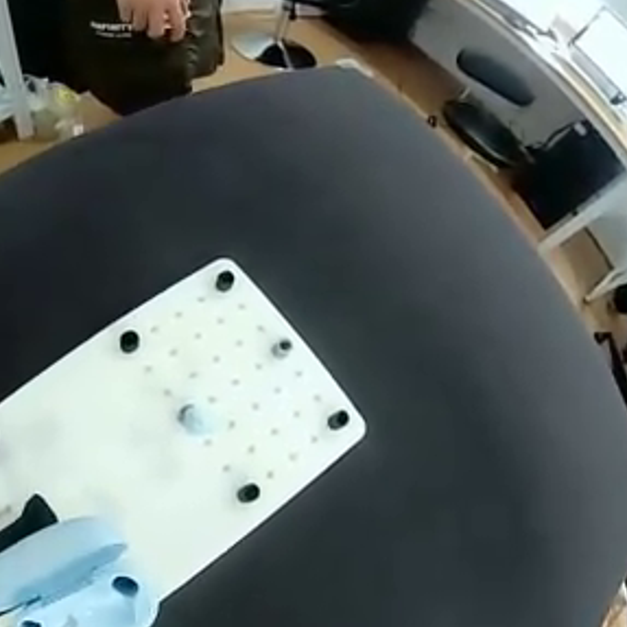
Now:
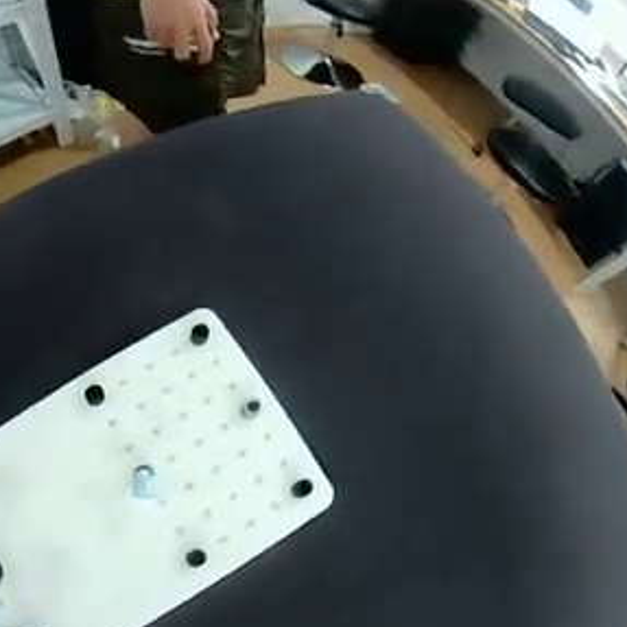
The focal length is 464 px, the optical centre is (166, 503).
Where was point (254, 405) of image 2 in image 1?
[285, 344]
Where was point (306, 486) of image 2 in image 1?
[343, 417]
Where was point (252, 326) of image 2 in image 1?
[272, 274]
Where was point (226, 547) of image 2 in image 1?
[273, 481]
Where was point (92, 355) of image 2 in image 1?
[119, 305]
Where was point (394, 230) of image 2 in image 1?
[384, 188]
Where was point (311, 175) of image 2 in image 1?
[303, 140]
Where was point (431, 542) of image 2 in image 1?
[454, 468]
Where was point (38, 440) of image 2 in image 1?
[74, 390]
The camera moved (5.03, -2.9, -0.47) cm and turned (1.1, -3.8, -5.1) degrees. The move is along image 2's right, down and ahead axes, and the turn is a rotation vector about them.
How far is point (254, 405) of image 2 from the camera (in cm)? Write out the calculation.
Match in image 1: (285, 344)
Lens distortion: too large to triangulate
Estimated depth ≈ 28.8 cm
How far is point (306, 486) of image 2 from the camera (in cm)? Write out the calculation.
Match in image 1: (343, 417)
Lens distortion: too large to triangulate
Estimated depth ≈ 28.2 cm
